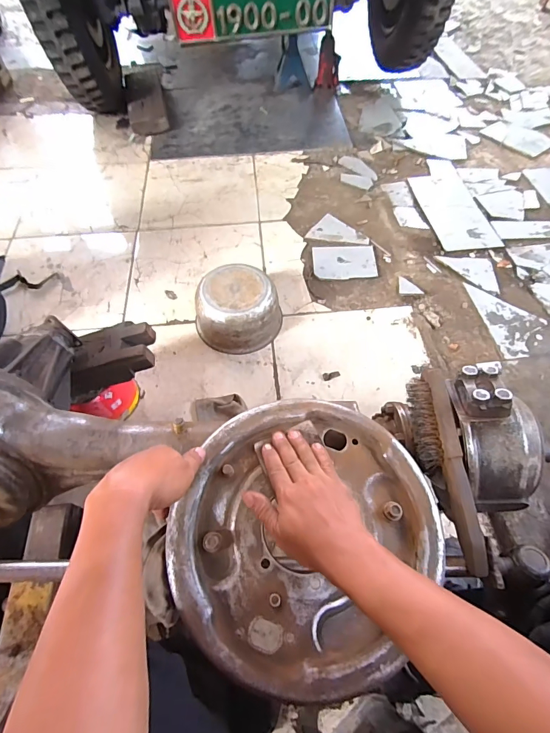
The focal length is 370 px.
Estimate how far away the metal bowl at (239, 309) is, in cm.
97.5
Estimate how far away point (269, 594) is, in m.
0.41
